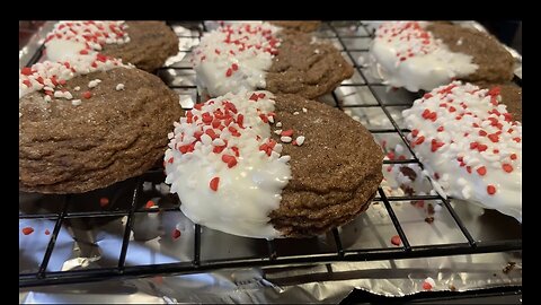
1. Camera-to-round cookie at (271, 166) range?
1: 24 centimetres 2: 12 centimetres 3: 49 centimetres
1
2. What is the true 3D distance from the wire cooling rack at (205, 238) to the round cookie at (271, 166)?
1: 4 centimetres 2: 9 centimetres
1
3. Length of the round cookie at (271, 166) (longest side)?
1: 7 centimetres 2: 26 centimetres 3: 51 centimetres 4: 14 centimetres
1
